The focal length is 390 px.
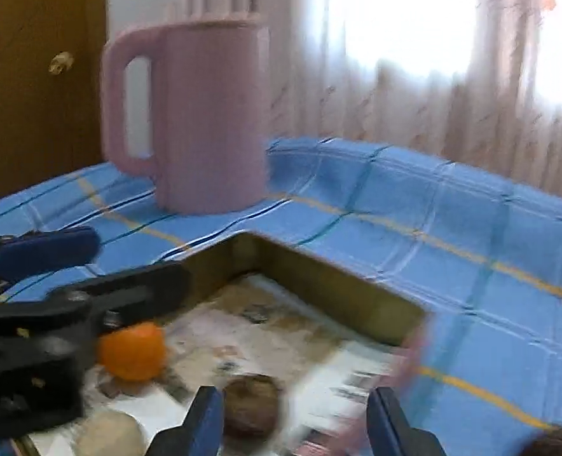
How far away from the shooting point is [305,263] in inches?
9.94

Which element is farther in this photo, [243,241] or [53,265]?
[243,241]

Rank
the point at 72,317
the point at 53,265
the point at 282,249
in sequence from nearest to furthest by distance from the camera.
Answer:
1. the point at 72,317
2. the point at 53,265
3. the point at 282,249

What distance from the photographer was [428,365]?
0.214 metres

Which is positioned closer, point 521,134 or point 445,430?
point 445,430

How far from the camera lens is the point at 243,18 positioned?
353 millimetres

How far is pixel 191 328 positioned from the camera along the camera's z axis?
246 mm

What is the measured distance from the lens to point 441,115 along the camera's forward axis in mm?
1221

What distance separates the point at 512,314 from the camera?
0.846 feet

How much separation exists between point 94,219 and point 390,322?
1.110 feet

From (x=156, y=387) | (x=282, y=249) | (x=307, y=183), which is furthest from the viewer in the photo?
(x=307, y=183)

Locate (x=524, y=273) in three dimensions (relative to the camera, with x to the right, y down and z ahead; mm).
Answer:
(219, 33, 301)

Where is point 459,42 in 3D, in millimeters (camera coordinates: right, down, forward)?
(592, -666, 1136)

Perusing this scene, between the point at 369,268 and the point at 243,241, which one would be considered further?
the point at 369,268

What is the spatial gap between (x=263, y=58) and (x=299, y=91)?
0.665 m

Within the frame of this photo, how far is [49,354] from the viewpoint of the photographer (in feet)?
0.235

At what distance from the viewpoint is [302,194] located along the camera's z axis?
1.486 ft

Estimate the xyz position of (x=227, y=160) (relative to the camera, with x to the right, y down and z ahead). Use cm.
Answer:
(-5.6, -7.2, 40.5)

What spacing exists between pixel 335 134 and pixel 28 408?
3.597ft

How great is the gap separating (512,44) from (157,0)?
118.3cm

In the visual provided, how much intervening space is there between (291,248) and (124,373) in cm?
13.1

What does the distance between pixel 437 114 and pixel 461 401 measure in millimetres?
1212

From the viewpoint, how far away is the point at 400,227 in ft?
1.217
